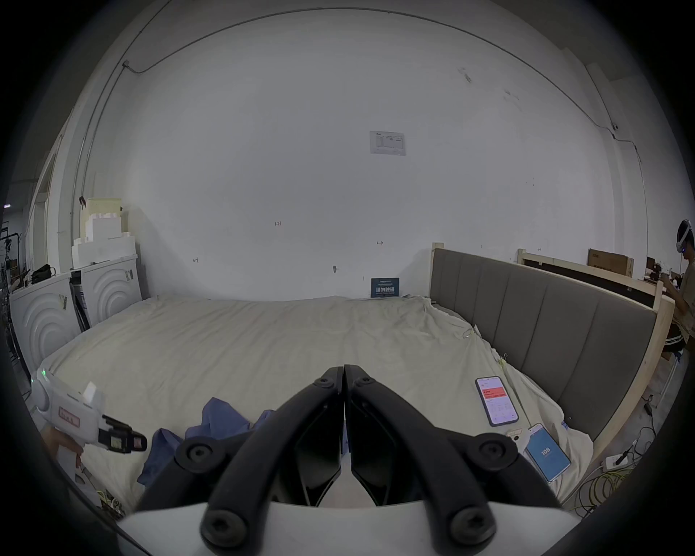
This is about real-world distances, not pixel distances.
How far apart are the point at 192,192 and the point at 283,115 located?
2.642ft

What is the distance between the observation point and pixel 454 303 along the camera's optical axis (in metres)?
0.86

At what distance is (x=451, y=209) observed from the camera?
1.17 m

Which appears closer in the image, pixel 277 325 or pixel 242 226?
pixel 277 325

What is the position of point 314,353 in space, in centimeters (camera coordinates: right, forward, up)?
(-11.0, 63.8, -24.3)

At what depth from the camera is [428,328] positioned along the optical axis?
75.4cm

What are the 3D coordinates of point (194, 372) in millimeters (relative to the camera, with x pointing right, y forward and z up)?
(-465, 466, -284)

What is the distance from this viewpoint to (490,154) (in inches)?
42.69

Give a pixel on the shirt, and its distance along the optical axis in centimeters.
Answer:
(221, 417), 34.0 centimeters

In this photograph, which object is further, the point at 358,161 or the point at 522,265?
the point at 358,161

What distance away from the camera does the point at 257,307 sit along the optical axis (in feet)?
3.41

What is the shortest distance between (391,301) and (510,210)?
46.40 inches

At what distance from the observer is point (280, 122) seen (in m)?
1.01

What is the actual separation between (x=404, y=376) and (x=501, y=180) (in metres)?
1.53

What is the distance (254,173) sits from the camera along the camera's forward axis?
3.537 feet

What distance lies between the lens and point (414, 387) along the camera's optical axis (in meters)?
0.46

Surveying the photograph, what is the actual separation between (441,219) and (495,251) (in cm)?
51.8

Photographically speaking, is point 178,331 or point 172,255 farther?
point 172,255
